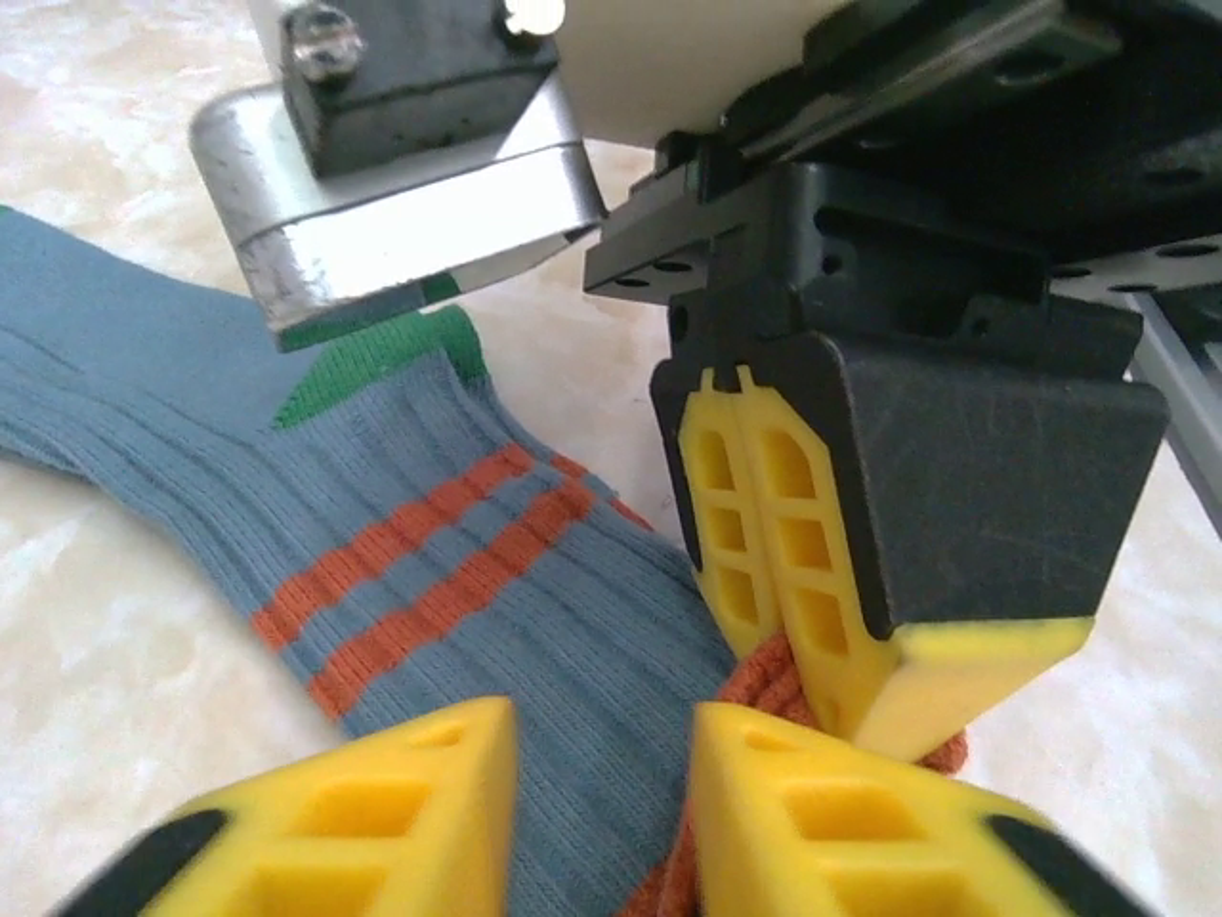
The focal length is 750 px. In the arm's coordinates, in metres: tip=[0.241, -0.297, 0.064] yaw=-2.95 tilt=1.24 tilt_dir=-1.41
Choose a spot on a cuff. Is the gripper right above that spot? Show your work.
Cuff: at (760, 692)
Where the gripper would land: (579, 866)
Offset right in the image ≈ 0.025 m
Offset up in the image ≈ 0.015 m
Image right, in the arm's axes = (cos(yaw), sin(yaw)) = (cos(-2.95), sin(-2.95)) = (-0.982, -0.190)
Image up, in the arm's axes = (-sin(yaw), cos(yaw)) = (0.190, -0.982)
Move = offset right * image right + offset up * image up = 0.025 * (-0.982, -0.190) + 0.015 * (0.190, -0.982) = (-0.022, -0.019) m
New position = tip + move = (0.241, -0.297) + (-0.022, -0.019) = (0.219, -0.316) m
Distance to move = sqrt((-0.022)^2 + (-0.019)^2) = 0.029 m
Lined up (within 0.02 m)? 0.029 >= 0.02, so no
